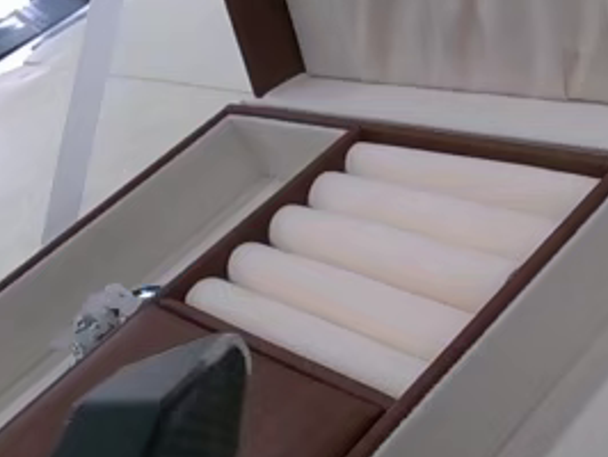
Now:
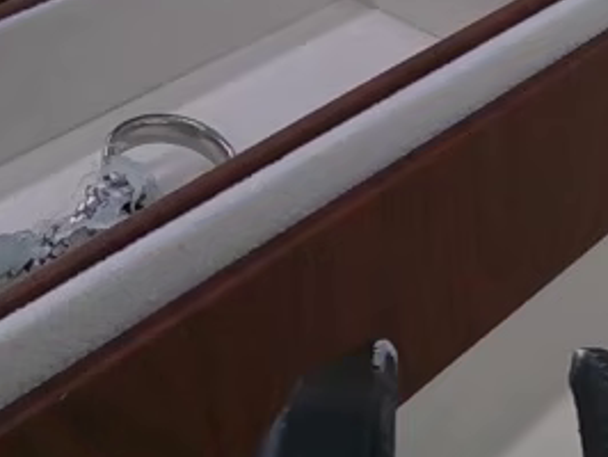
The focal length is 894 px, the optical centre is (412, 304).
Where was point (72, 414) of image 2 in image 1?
out of view
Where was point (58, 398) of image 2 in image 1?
out of view
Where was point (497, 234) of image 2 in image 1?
out of view
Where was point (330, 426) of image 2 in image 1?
on the gripper
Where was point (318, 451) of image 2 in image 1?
on the gripper
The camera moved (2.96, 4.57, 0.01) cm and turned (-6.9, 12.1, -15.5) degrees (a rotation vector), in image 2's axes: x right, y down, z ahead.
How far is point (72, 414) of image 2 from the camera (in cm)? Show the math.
Same point in image 1: out of view, so can't triangulate
Depth ≈ 10.2 cm
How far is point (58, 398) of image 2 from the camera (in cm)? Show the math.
Same point in image 1: out of view, so can't triangulate
Depth ≈ 9.9 cm
